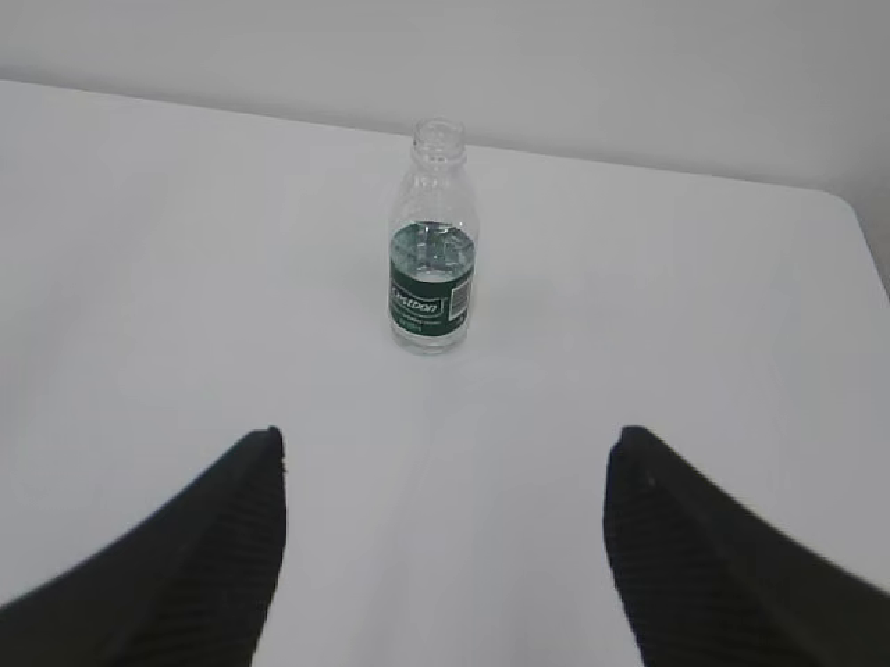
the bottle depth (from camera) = 414mm
